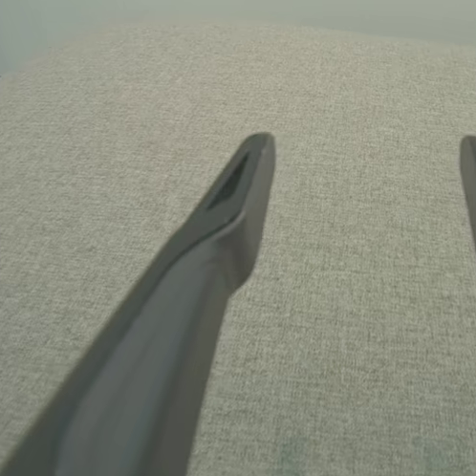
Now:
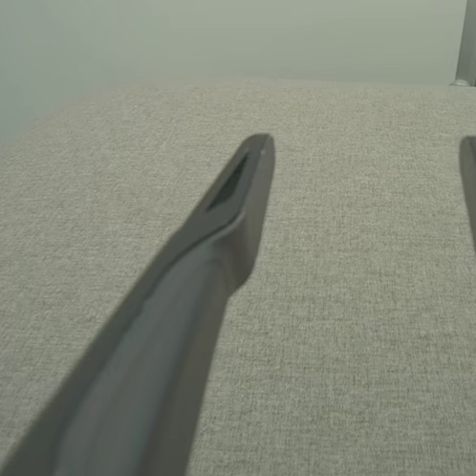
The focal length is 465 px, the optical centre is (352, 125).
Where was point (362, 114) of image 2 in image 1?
[389, 65]
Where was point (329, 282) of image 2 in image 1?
[346, 232]
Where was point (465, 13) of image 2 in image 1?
out of view
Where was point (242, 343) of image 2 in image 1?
[250, 287]
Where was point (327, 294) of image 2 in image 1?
[343, 244]
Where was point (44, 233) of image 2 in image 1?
[49, 159]
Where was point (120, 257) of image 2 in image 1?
[127, 189]
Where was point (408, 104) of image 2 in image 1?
[438, 60]
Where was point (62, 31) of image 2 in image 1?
out of view
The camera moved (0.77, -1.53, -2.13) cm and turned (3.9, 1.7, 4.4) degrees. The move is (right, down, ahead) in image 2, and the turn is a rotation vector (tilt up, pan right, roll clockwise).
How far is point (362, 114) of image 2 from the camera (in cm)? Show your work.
In image 1: (389, 65)
Lens distortion: small
Corrected for the turn = (389, 65) rotated by (-3.9, -1.7, -4.4) degrees = (371, 95)
Parallax in y = 95 - 114 = -19 px
Pixels from centre = 95 - 125 = -30 px
Depth = (focal length * move down - pixels from centre * move ahead) / parallax = (465 * (-1.53) - (-30) * (-2.13)) / (-19) = (-711.45 - 63.9) / (-19) = -775.35 / (-19) = 40.8 cm
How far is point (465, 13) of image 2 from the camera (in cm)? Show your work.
In image 1: out of view, so can't triangulate
Depth by eye ≈ 74.2 cm
